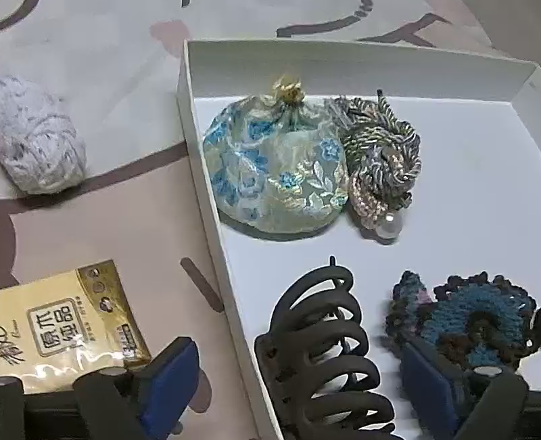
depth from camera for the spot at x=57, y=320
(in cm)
20.3 cm or so.
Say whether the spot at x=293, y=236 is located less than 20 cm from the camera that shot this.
no
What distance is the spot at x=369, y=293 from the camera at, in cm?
About 28.2 cm from the camera.
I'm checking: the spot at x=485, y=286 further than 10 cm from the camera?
yes
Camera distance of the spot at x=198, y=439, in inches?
8.6 in.
